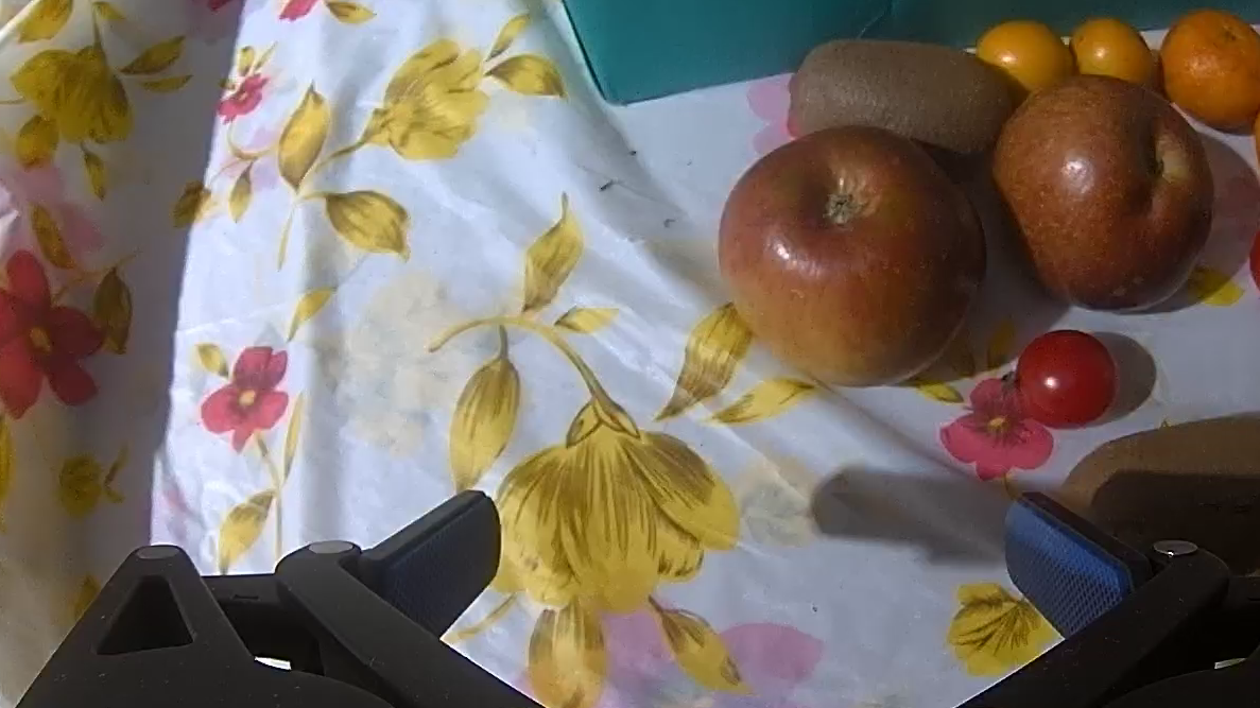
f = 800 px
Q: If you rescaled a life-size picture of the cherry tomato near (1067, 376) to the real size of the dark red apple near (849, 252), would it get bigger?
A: yes
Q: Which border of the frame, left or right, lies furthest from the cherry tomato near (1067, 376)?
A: left
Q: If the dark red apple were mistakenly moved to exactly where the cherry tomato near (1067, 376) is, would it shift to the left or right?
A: right
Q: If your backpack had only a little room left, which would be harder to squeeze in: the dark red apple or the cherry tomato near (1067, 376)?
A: the dark red apple
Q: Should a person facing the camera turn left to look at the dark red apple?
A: yes
